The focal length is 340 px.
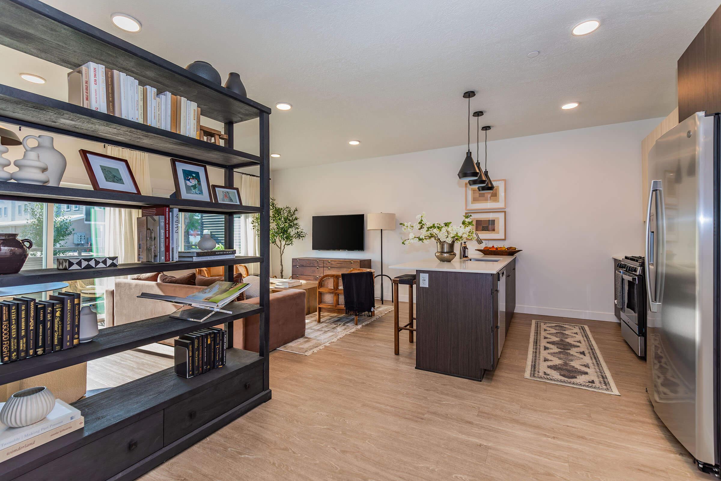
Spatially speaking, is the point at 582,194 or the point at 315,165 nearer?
the point at 582,194

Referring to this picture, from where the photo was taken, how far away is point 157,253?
74.9 inches

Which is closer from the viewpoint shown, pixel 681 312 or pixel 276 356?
pixel 681 312

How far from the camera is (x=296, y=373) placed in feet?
9.50

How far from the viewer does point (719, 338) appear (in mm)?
1648

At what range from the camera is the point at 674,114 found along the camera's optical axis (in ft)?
10.4

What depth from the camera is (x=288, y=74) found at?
3.05 meters

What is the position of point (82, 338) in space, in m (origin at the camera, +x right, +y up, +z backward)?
(-1.36, -0.48, -1.65)

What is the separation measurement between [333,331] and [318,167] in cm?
384

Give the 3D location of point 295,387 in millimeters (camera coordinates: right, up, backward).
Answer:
(-507, -1144, -2631)

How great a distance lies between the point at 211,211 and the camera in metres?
2.48

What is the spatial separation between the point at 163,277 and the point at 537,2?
4109mm

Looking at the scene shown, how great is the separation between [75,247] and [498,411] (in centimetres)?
546

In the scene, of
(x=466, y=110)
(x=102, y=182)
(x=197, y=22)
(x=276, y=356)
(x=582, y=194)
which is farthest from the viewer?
(x=582, y=194)

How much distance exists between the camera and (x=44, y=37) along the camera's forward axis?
1.48 m

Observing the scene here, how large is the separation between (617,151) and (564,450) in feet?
13.8

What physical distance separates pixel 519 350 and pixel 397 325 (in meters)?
1.30

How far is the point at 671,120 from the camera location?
324 cm

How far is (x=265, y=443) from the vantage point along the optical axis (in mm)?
1927

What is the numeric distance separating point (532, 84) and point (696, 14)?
3.87ft

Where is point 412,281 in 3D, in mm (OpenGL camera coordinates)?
(521, -410, -3375)

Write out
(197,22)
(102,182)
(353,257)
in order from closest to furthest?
(102,182)
(197,22)
(353,257)

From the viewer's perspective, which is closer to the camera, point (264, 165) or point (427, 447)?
point (427, 447)
